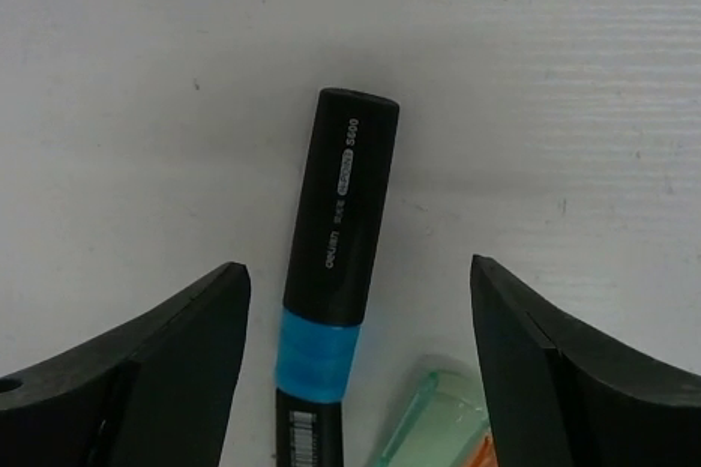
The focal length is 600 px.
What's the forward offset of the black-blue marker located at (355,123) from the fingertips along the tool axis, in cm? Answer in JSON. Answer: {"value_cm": 4.3}
